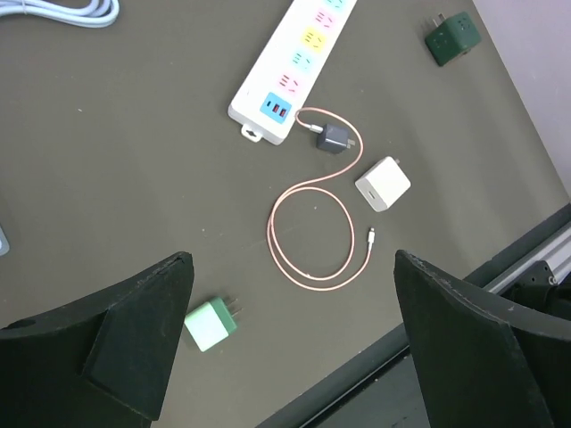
Scanning the image like a line of Arabic text, which would you come to first, the light green plug at (211, 325) or the white adapter?
A) the white adapter
B) the light green plug

A) the white adapter

Suppose the white adapter slid a tiny bit right within the picture. Would its on-screen distance from the light green plug at (211, 325) grow?
A) no
B) yes

B) yes

